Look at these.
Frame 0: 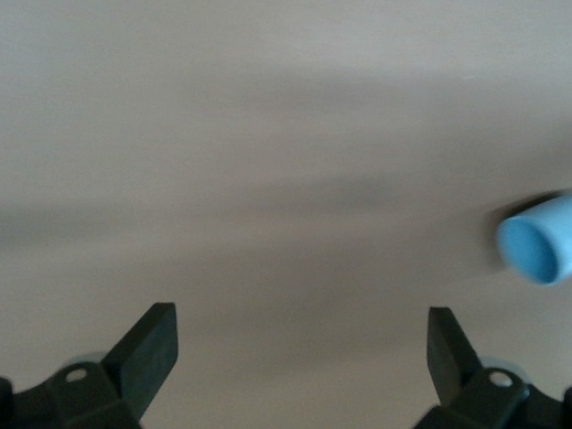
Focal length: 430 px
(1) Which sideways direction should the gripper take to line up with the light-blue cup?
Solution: right
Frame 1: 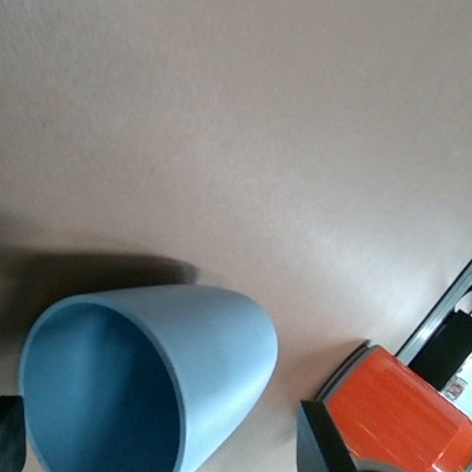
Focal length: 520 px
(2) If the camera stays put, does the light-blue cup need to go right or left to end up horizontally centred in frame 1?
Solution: right
